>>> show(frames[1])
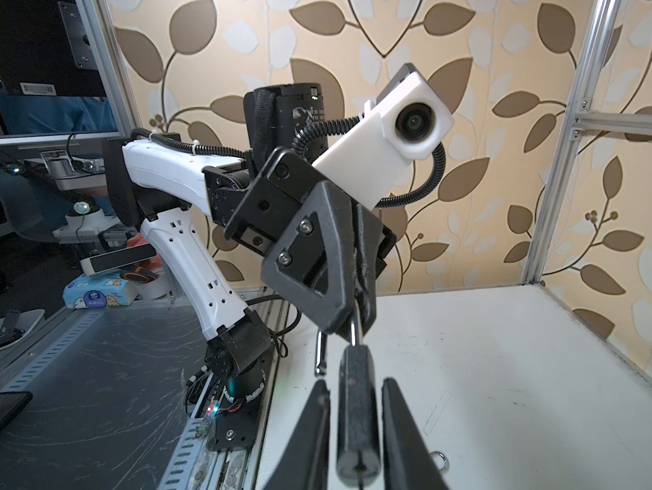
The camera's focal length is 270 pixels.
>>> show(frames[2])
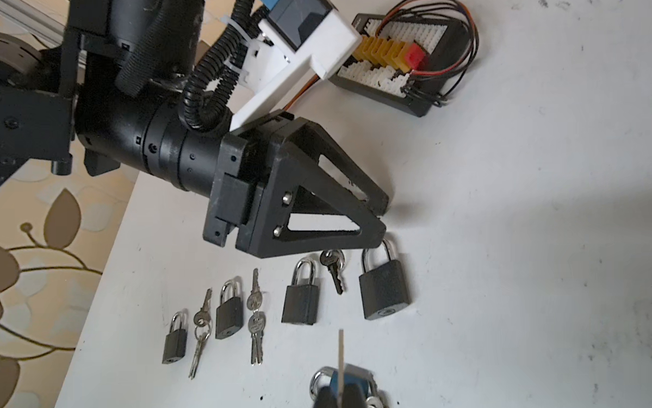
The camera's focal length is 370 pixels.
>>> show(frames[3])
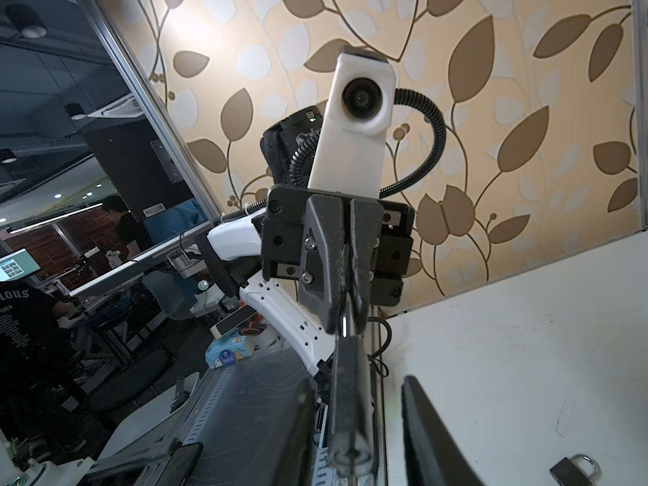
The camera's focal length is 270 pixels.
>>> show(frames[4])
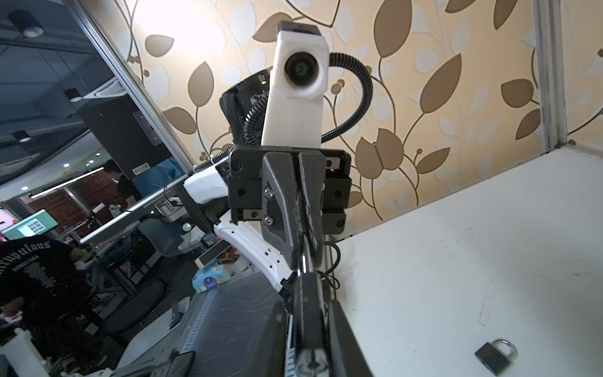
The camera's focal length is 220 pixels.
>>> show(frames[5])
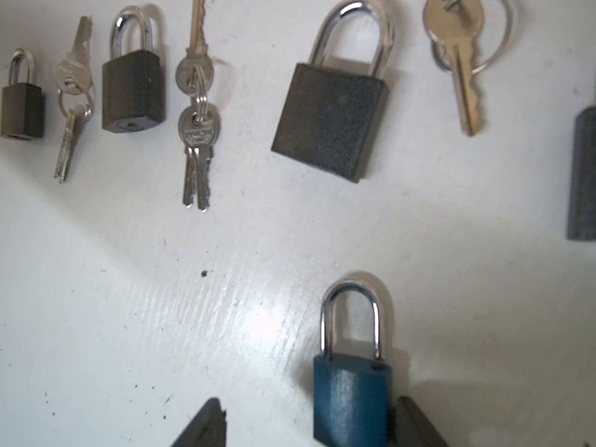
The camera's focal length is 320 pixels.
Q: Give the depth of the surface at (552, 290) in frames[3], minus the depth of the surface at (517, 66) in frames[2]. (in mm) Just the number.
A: 306
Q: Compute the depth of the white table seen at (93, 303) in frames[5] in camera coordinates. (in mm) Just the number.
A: 172
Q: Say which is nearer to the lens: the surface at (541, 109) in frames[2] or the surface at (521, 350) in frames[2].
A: surface at (521, 350) in frames[2]
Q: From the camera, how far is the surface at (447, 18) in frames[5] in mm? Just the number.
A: 90
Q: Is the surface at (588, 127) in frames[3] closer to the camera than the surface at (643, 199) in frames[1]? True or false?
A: False
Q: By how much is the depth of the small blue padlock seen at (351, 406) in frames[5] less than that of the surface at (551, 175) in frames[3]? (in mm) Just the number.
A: 506
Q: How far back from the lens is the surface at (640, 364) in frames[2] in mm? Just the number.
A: 148
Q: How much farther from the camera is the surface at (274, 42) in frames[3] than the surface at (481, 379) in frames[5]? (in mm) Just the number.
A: 517
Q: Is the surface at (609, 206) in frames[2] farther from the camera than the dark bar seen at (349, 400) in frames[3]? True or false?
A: True
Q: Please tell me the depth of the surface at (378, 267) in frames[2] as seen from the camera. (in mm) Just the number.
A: 261
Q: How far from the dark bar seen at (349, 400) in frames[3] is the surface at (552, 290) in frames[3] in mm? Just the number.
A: 678
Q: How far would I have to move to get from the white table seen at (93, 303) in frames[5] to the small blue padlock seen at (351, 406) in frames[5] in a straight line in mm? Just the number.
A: 149
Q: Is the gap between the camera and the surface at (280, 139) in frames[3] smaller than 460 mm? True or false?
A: True
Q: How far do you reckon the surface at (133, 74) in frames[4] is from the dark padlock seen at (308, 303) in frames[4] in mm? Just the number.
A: 811
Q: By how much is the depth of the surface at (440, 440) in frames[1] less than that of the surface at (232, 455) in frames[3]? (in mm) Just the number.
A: 187
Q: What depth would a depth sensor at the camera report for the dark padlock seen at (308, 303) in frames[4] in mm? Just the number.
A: 89
